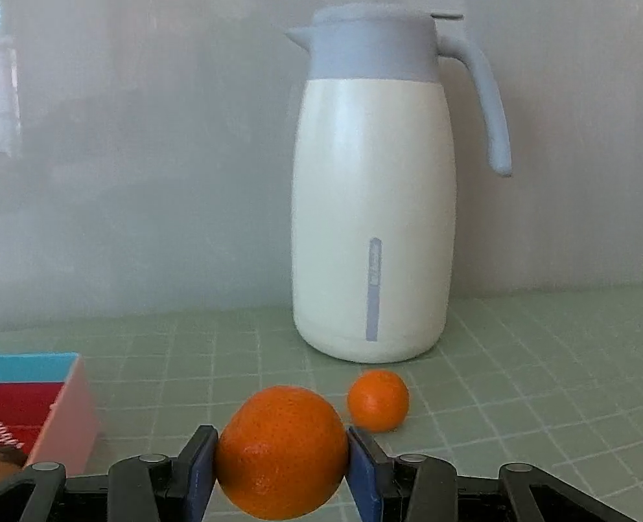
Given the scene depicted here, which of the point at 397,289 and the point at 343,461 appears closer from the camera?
the point at 343,461

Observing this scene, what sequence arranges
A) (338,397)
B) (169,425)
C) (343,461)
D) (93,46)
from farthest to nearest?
(93,46), (338,397), (169,425), (343,461)

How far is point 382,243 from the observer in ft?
1.114

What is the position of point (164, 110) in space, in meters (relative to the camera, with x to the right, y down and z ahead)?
(-0.141, -0.142, 0.416)

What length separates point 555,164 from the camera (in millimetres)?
477

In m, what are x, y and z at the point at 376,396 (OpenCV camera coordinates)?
(0.034, 0.082, 0.287)

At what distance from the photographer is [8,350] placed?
1.283ft

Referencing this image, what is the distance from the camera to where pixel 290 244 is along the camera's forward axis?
0.469 m

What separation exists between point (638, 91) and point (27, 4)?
2.163 ft

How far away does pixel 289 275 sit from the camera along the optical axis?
0.477 m

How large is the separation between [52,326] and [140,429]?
0.215 meters

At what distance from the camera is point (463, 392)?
1.097 feet

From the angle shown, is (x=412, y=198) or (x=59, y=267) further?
(x=59, y=267)

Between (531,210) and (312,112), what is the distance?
10.99 inches

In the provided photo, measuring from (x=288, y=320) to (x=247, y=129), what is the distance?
18.1 centimetres

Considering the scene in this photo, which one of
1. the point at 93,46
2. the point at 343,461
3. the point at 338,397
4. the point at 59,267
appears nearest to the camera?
the point at 343,461

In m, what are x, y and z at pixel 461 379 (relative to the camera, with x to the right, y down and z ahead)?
(0.108, 0.088, 0.351)

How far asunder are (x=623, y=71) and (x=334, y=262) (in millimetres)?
425

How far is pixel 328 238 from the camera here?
34.9cm

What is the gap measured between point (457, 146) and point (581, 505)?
1.389 ft

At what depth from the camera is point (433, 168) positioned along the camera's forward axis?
0.340 meters

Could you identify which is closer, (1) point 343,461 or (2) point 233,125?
(1) point 343,461

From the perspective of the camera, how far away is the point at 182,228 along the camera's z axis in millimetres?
452
